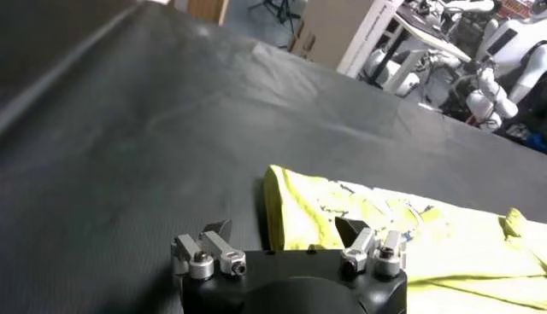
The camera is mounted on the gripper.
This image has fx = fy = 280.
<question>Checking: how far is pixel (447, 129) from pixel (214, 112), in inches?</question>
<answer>Around 20.7in, point to point.</answer>
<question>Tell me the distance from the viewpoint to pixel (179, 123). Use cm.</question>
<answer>Close to 30.7cm.</answer>
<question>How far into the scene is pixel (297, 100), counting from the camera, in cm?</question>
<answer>Roughly 44.2cm.</answer>
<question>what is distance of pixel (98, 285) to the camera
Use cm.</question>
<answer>Pixel (98, 285) sits about 17.9cm away.</answer>
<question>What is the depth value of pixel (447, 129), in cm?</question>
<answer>Its depth is about 61.1cm.</answer>
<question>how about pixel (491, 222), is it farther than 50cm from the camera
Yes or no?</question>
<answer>No</answer>
